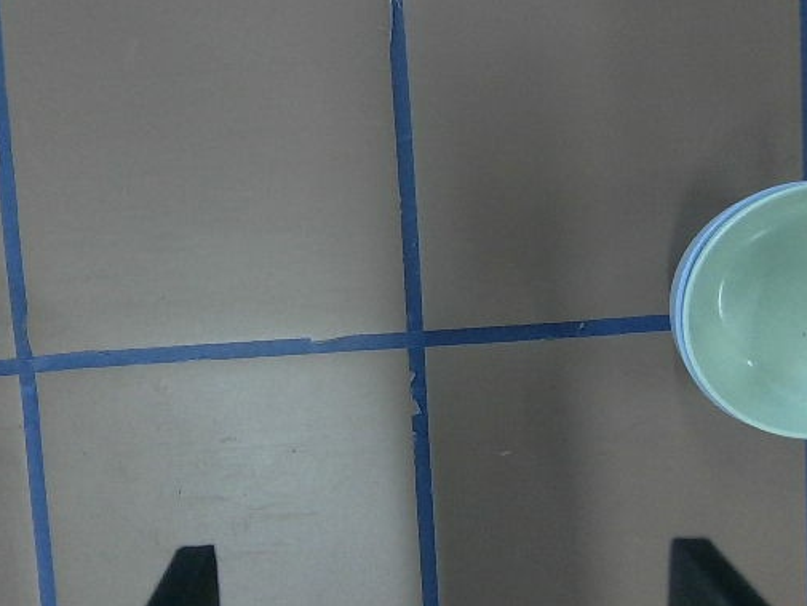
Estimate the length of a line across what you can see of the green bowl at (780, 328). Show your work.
True size ~ 13.0 cm
Opposite edges: (779, 187), (779, 434)
Apparent size = 434 - 187 = 247 px
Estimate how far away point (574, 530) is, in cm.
46.1
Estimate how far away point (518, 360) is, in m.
0.454
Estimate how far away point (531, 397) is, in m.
0.456
